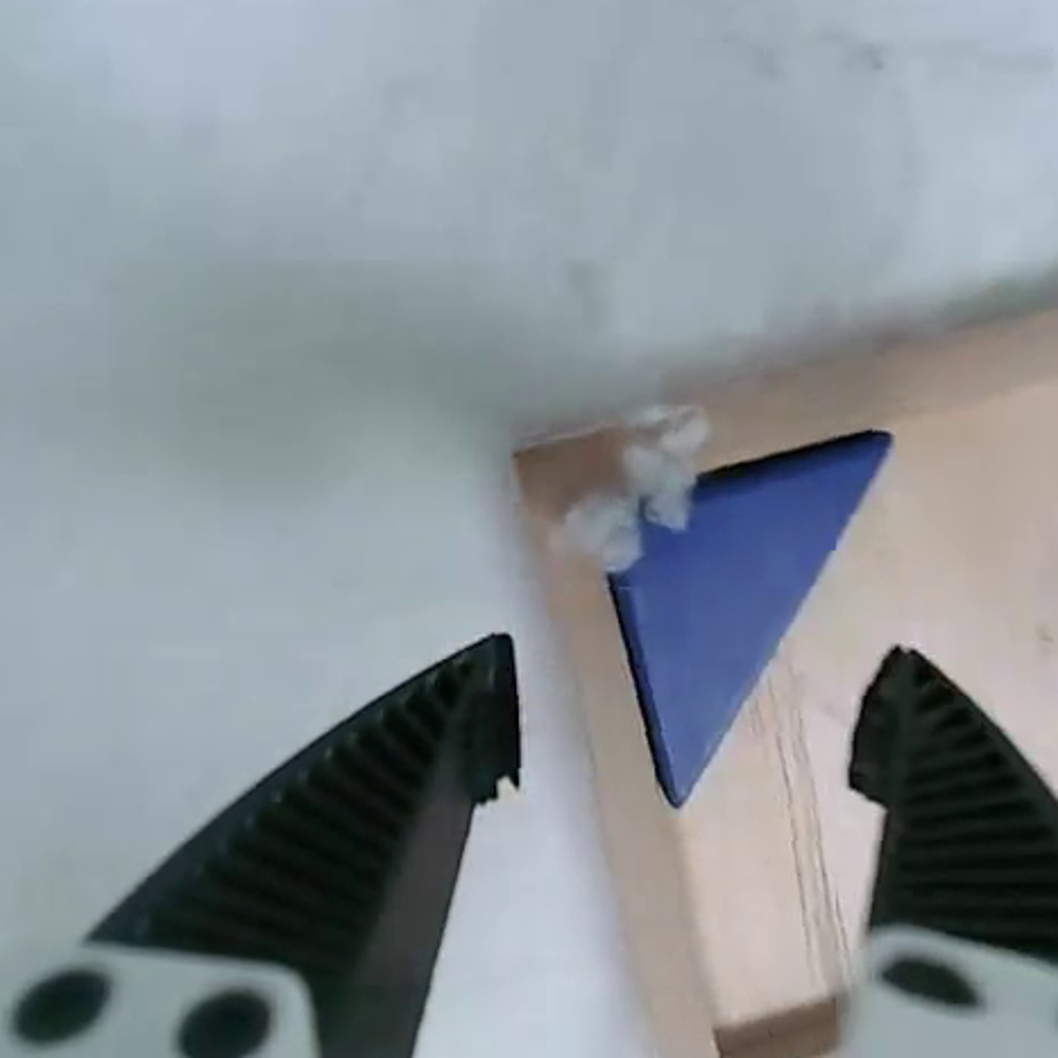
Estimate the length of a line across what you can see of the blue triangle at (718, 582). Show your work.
Real span ≈ 2.8 cm
Edges: (644, 539), (790, 625)
Span in the image = √((790 − 644)² + (625 − 539)²) = 169 px
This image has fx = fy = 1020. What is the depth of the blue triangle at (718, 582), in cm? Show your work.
Distance from the camera = focal length × real span / span in the image = 1020 × 2.8 / 169 = 16.9 cm
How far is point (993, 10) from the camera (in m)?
0.154
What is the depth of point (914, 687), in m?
0.114
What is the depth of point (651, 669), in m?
0.158
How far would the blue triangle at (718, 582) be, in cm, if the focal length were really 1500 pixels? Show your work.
Distance from the camera = focal length × real span / span in the image = 1500 × 2.8 / 169 = 24.9 cm
